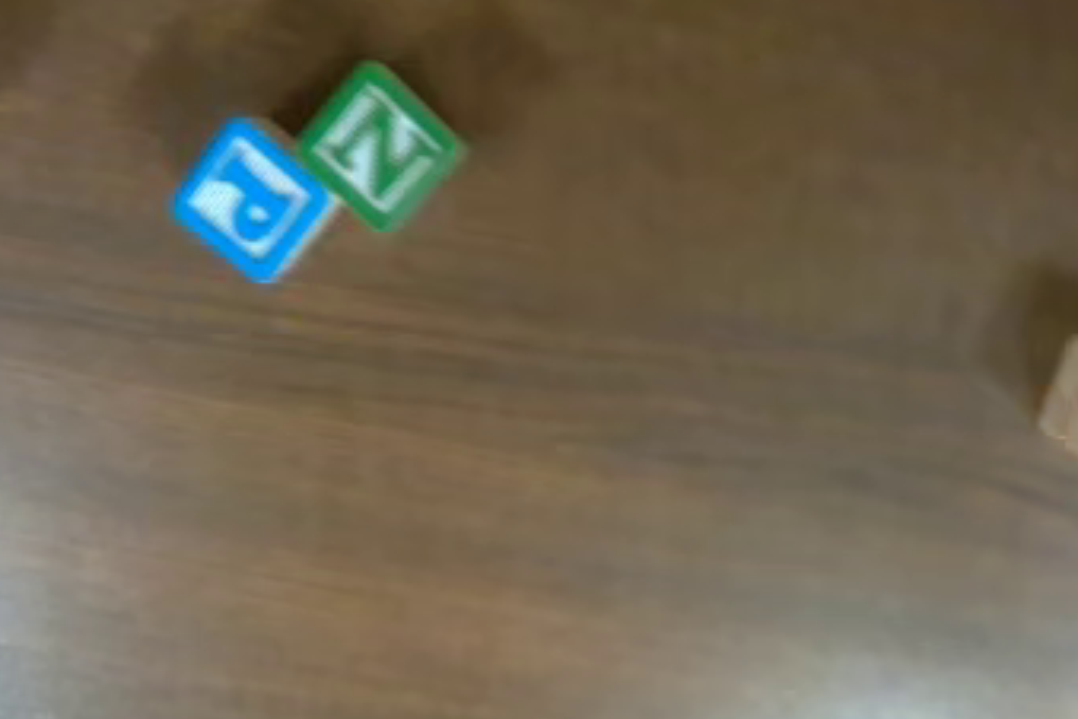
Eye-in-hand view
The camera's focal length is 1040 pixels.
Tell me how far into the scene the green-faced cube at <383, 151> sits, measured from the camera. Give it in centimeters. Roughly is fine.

The green-faced cube at <383, 151> sits about 25 centimeters away.

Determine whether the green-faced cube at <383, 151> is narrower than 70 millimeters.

yep

